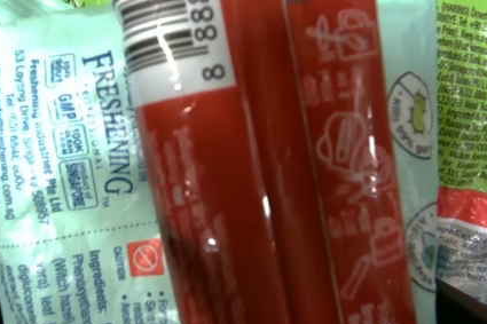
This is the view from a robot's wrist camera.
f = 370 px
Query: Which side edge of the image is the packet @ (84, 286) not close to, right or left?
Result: Right.
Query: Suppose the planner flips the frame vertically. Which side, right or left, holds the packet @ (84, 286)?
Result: Left.
